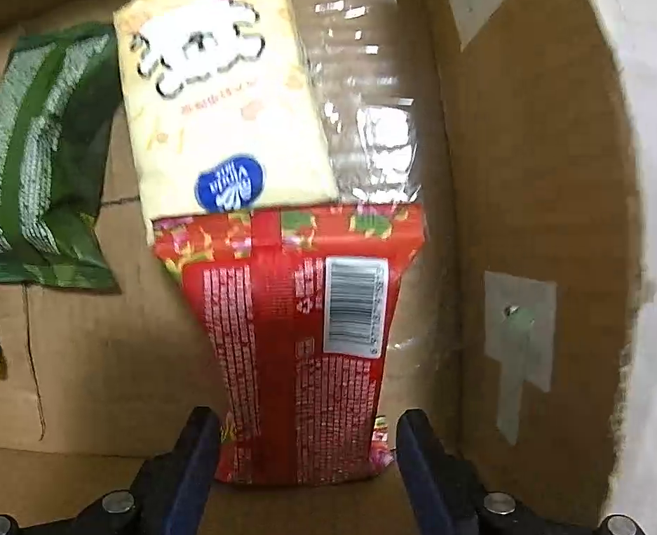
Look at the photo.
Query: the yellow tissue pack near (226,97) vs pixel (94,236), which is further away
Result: Pixel (94,236).
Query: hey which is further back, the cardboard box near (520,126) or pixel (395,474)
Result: Pixel (395,474).
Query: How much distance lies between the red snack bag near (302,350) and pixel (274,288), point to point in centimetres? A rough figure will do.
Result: 2 cm.
